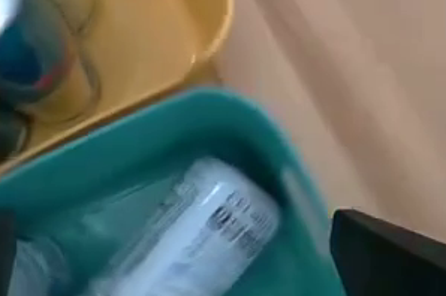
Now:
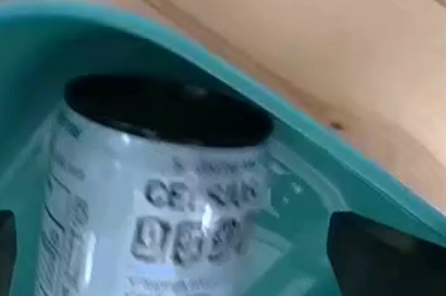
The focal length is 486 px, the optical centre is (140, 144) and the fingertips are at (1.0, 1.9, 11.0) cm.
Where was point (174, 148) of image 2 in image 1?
[250, 187]
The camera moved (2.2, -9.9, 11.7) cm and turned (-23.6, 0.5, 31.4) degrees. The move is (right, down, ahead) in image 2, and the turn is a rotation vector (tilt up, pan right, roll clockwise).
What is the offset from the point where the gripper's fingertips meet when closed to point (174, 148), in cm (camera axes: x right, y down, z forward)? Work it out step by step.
Same point in image 1: (250, 187)
Lens distortion: small
Corrected for the turn = (250, 187) rotated by (23.6, -0.5, -31.4) degrees = (204, -78)
Parallax in y = -78 - 148 = -226 px
Pixels from centre = -78 - 144 = -222 px
Depth = (focal length * move down - pixels from centre * move ahead) / parallax = (486 * (-9.9) - (-222) * 11.7) / (-226) = (-4811.4 - (-2597.4)) / (-226) = -2214 / (-226) = 9.8 cm
Right of the camera = (x - centre x) * depth / focal length = (174 - 140) * 9.8 / 486 = 0.7 cm
Down from the camera = (y - centre y) * depth / focal length = (148 - 144) * 9.8 / 486 = 0.1 cm
Offset = (right, down, depth) - fingertips = (0.7, 0.1, 9.8) - (1.0, 1.9, 11.0) = (-0.3, -1.8, -1.2) cm
Between the fingers? no
